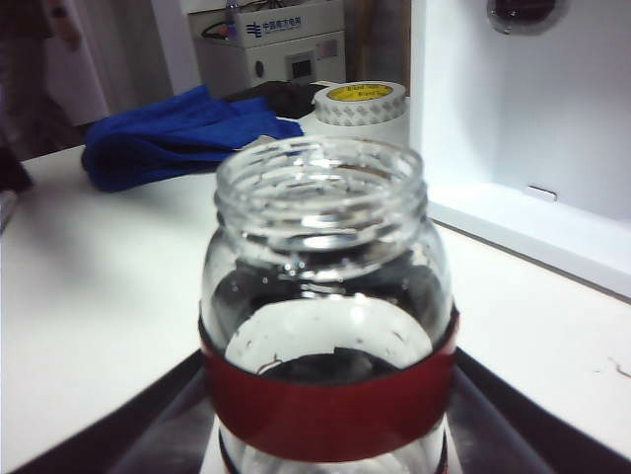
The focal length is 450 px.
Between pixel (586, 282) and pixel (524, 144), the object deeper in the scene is pixel (524, 144).
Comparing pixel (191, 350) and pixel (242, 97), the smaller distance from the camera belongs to pixel (191, 350).
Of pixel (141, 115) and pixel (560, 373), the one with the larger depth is pixel (141, 115).
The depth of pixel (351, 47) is 184.7 centimetres.
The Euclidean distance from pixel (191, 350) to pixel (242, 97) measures 47.1 centimetres.
